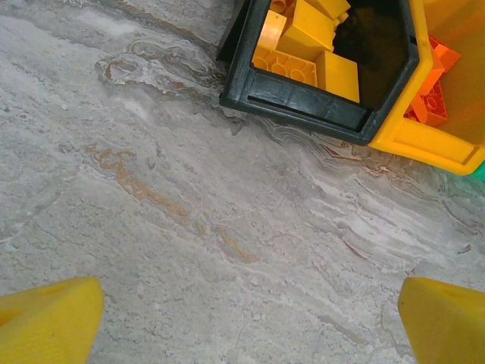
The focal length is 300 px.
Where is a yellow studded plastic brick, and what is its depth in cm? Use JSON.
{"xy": [337, 76], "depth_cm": 22.6}
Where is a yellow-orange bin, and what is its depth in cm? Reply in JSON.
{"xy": [452, 147], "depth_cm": 24.9}
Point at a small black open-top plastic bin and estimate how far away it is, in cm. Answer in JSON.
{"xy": [376, 38], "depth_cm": 22.7}
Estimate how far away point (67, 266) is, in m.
0.15
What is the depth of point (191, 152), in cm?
19.8
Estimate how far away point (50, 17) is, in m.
0.19
